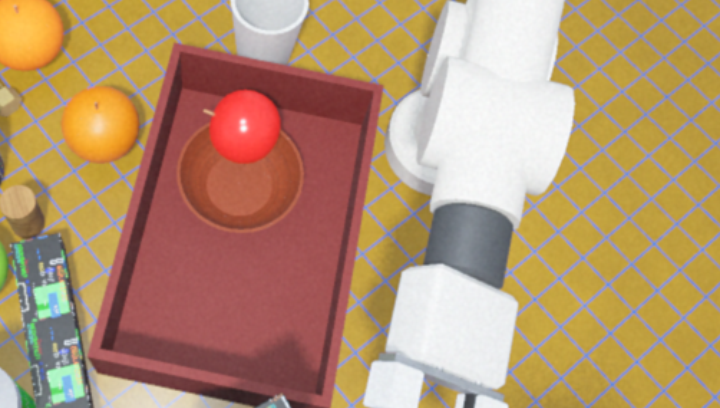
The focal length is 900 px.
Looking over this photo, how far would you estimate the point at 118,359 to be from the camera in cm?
70.9

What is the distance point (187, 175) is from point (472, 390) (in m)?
0.358

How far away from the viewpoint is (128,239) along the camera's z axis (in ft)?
2.448

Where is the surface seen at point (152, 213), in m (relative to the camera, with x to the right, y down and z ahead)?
(-0.195, 0.009, 0.833)

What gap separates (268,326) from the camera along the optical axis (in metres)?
0.812

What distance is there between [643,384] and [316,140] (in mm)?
377

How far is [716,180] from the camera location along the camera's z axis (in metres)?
0.945

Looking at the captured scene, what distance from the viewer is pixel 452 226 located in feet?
1.988

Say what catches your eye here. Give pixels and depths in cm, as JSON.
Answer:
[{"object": "cylinder", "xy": [22, 211], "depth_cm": 76.0}]

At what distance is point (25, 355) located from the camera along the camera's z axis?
0.770m

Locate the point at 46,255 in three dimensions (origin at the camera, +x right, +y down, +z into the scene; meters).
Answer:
(-0.275, 0.045, 0.767)

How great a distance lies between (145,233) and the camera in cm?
82.4

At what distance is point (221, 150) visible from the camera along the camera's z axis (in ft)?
2.612
